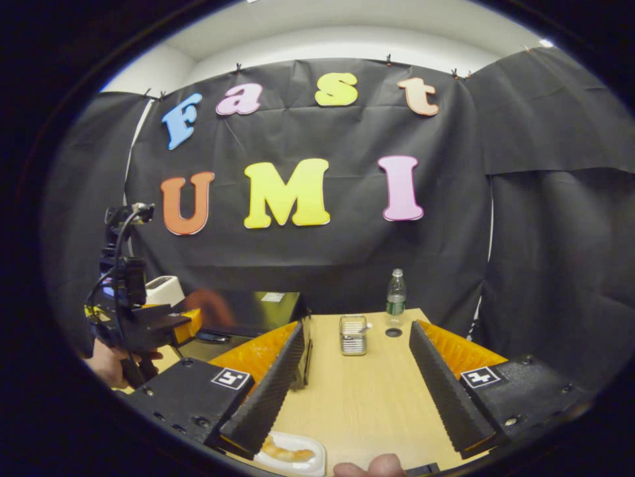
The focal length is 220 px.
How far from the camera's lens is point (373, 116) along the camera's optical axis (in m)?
0.754

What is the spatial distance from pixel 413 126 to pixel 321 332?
3.288 feet

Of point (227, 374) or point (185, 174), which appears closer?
point (227, 374)

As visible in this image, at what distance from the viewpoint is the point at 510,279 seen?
58.8 centimetres

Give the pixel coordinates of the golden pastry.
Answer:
[284,452]

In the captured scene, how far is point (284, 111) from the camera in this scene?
2.506ft

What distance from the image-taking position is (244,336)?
344 millimetres

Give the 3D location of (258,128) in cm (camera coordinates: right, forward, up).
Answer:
(-27.5, 77.6, 53.0)

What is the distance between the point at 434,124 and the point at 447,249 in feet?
2.150

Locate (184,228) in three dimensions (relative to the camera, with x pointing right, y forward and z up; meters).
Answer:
(-0.614, 0.825, 0.055)

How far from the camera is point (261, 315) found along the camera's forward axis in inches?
16.88

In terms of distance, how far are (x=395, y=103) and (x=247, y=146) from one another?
0.699 meters

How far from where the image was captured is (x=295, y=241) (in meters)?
0.828

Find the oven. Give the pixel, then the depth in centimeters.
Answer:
(247,315), 43.0 centimeters

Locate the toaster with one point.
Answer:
[163,290]

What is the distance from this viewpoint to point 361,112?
76.0 centimetres

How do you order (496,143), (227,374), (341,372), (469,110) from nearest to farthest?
(227,374) < (341,372) < (496,143) < (469,110)

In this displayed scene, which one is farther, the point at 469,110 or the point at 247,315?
the point at 469,110

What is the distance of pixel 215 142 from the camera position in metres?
0.784

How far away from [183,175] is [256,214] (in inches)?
18.04
